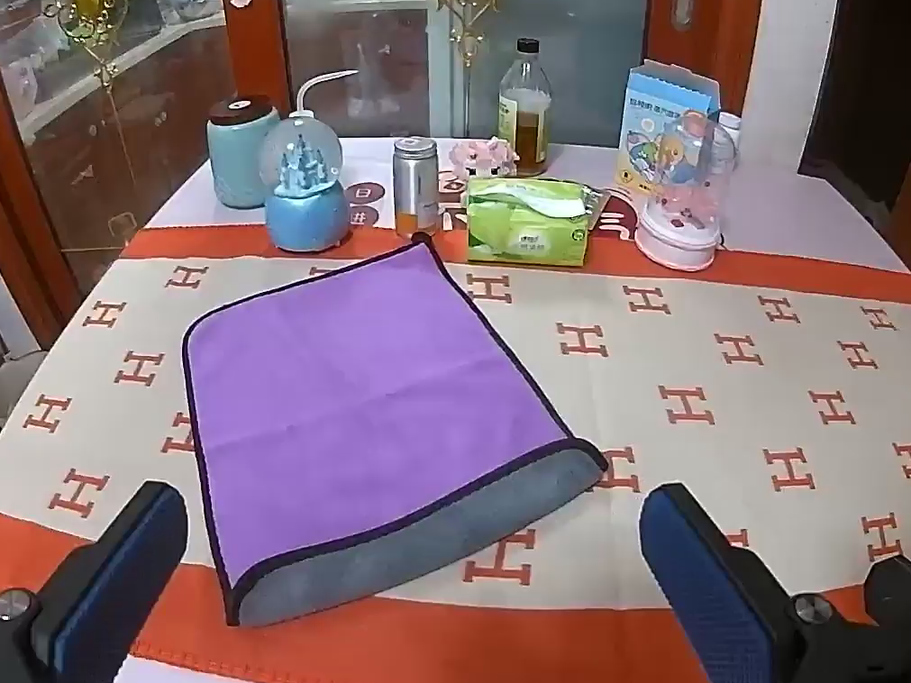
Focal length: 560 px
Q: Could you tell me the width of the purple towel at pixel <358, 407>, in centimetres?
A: approx. 29.6 cm
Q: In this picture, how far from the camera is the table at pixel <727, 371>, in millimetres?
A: approx. 482 mm
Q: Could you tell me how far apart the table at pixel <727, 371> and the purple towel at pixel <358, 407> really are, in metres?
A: approx. 0.359 m
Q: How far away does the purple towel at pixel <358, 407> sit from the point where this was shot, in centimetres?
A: approx. 46.4 cm
